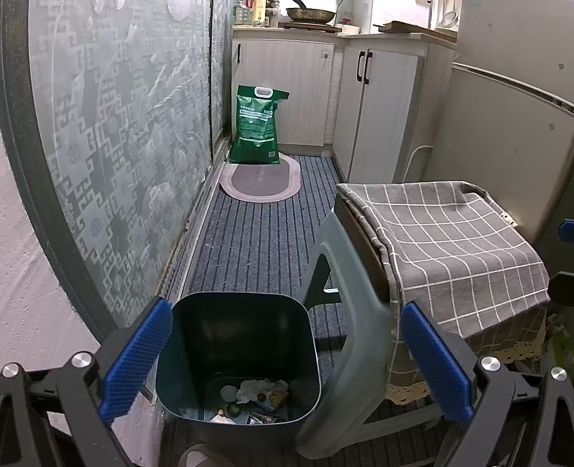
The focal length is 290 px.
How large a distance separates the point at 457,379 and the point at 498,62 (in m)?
0.60

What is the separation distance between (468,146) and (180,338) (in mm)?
684

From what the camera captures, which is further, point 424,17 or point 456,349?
point 424,17

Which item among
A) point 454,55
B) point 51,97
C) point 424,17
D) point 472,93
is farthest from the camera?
point 424,17

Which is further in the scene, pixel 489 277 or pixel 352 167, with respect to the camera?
pixel 352 167

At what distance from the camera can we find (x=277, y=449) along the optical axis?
478mm

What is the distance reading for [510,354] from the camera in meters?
0.31

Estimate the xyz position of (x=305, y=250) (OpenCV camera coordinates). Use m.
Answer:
(0.062, 0.059, 0.998)

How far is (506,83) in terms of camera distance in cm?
35.9

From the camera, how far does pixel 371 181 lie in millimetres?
979

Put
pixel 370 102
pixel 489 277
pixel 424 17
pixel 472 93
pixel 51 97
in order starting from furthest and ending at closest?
pixel 424 17 → pixel 370 102 → pixel 472 93 → pixel 489 277 → pixel 51 97

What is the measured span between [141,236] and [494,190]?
2.286ft

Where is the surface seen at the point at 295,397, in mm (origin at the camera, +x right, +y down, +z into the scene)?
(17, 332, 517)

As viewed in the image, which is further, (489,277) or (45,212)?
(489,277)

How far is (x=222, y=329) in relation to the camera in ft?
1.67

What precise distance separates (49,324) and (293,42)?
1524 millimetres

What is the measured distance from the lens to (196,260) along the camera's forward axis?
902 mm

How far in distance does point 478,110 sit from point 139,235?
743 millimetres

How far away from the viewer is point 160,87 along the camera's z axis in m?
0.53

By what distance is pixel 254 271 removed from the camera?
90.3 centimetres

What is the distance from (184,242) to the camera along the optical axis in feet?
2.67

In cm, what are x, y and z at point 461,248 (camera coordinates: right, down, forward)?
(22.9, 2.2, 33.0)

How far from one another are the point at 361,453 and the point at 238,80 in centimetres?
161.5
